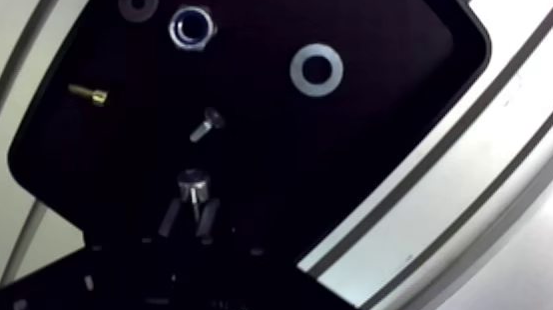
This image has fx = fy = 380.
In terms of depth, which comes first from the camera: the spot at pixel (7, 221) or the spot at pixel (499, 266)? the spot at pixel (7, 221)
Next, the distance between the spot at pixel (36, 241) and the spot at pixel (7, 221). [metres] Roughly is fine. 0.02 metres
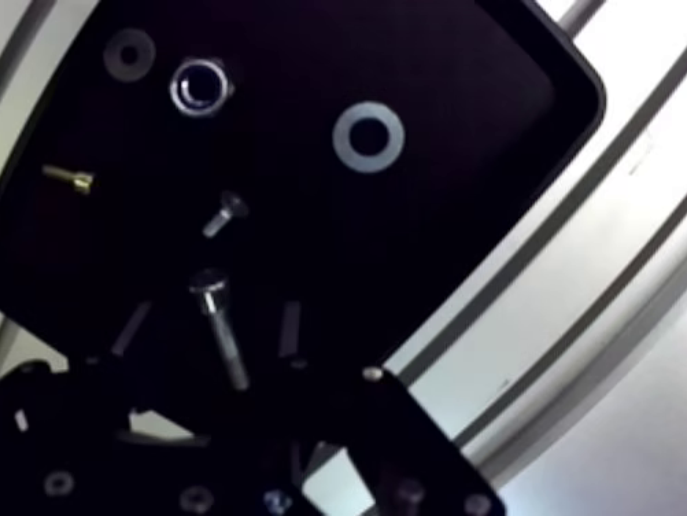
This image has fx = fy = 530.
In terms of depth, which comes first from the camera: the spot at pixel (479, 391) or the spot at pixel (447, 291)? the spot at pixel (447, 291)
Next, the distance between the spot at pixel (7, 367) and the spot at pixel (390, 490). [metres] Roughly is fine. 0.19 metres
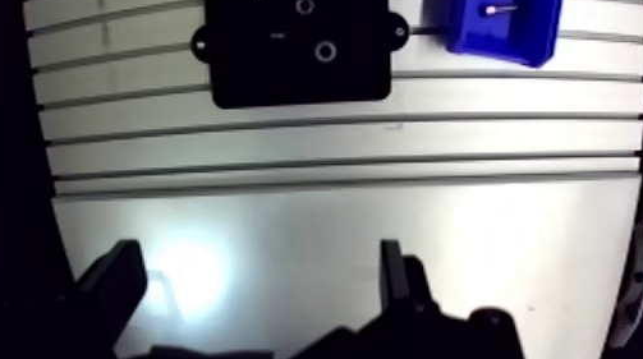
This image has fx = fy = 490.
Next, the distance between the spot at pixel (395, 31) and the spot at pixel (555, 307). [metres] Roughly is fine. 0.43 metres
